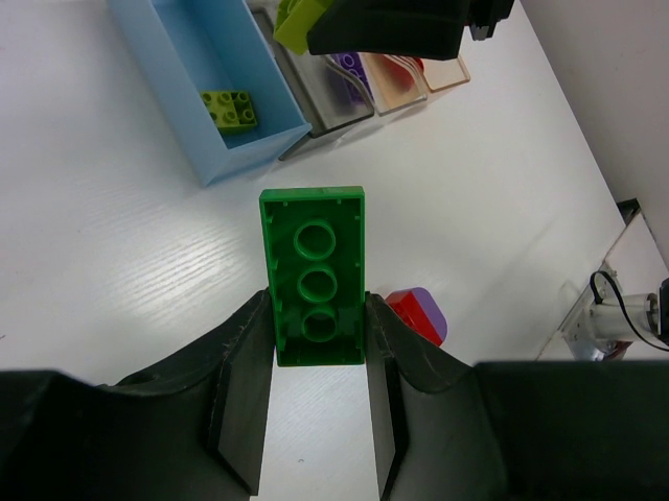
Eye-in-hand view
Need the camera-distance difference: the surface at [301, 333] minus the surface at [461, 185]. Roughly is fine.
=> -373 millimeters
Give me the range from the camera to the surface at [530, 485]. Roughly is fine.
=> 30 millimeters
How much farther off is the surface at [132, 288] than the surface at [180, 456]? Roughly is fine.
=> 235 millimeters
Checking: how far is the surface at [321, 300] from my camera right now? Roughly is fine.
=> 136 millimeters
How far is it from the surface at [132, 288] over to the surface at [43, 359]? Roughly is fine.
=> 68 millimeters
